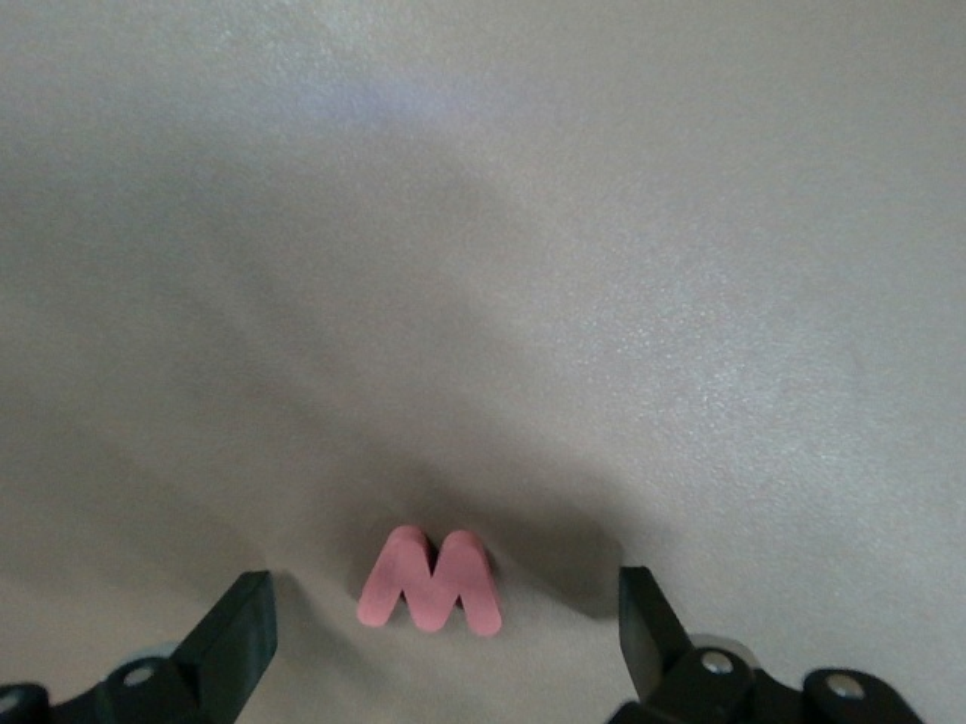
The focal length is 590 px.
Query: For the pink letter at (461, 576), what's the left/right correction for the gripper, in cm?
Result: 0.4 to the right
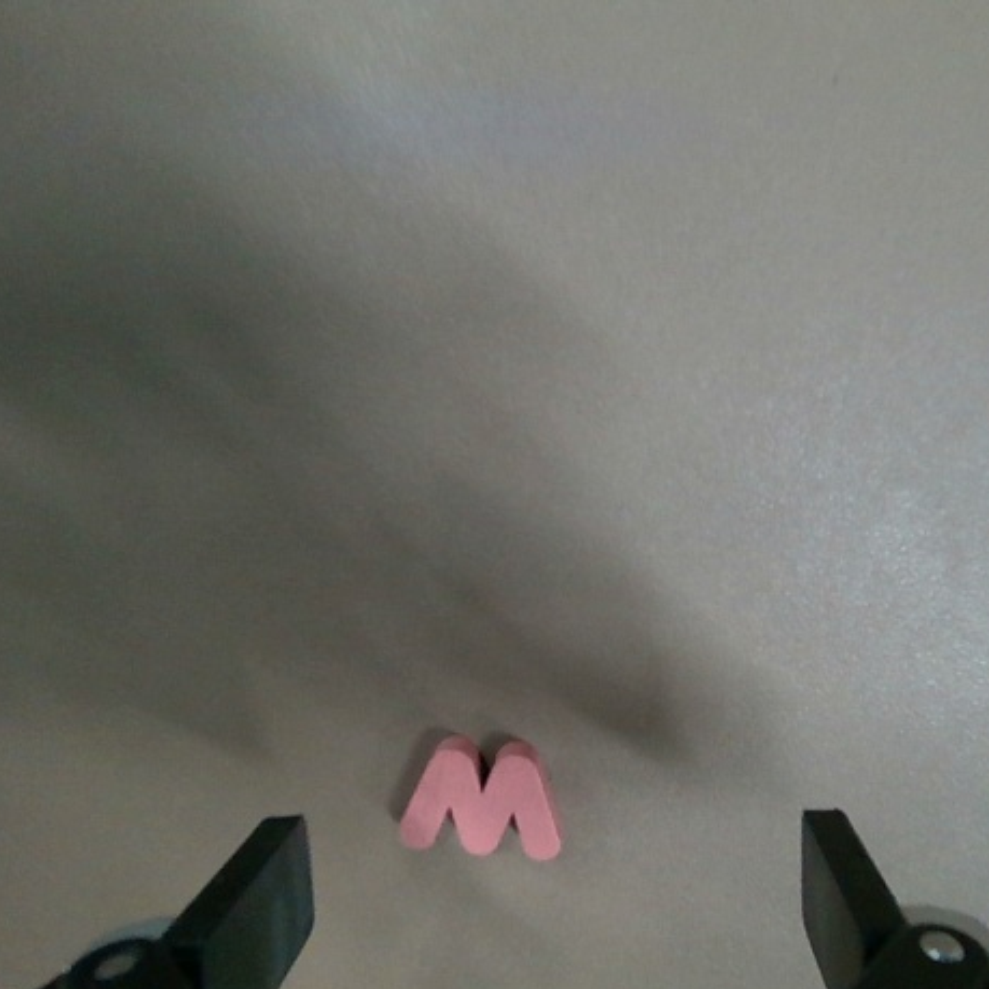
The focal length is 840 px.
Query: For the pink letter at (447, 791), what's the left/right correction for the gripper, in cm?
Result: 2.5 to the left
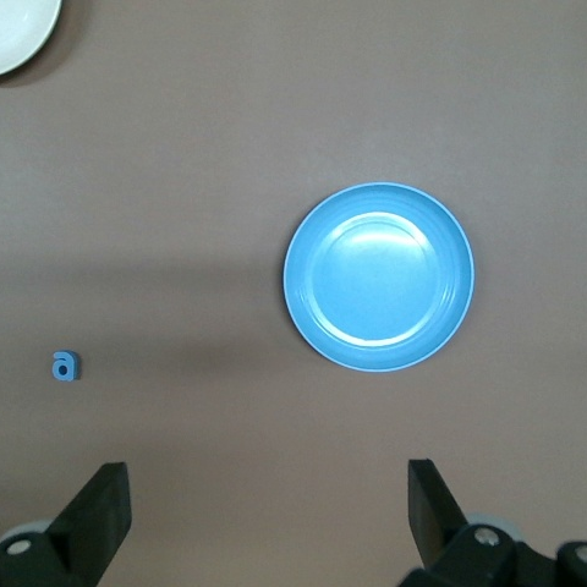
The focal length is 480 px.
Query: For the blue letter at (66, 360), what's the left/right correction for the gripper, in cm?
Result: 24.2 to the left
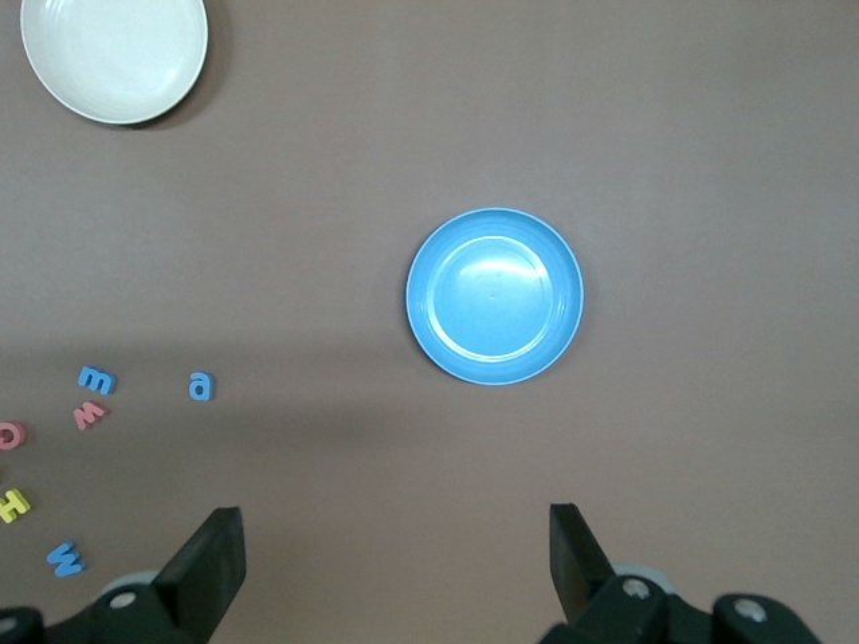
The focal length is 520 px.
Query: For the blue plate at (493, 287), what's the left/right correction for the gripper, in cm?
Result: 8.4 to the right
